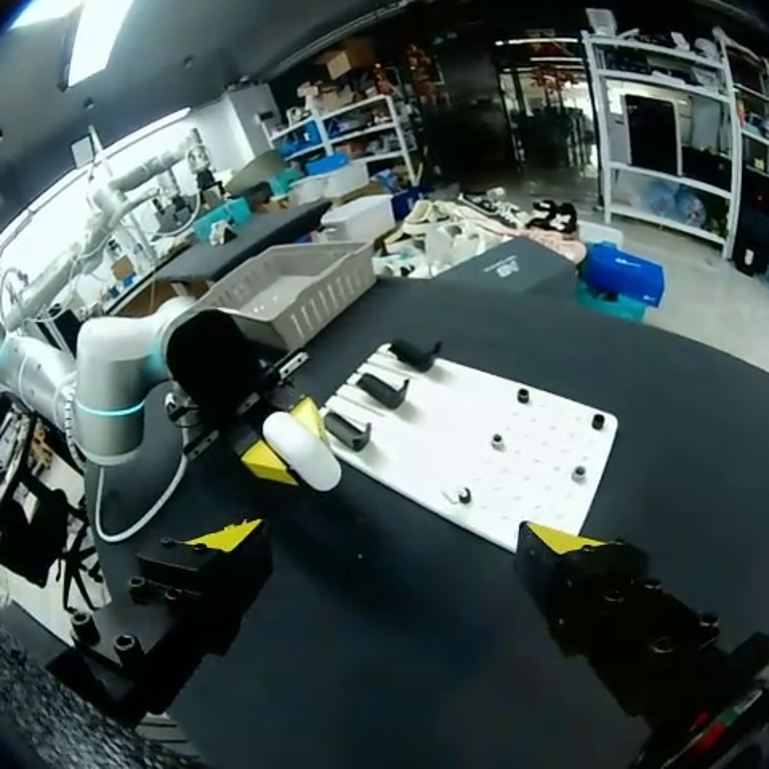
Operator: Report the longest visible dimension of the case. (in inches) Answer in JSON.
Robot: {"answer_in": 2.3}
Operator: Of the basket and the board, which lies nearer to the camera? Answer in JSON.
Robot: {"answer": "board"}
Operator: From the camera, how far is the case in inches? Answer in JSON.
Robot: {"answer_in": 7.2}
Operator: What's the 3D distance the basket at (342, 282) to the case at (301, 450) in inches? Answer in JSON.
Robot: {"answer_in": 16.3}
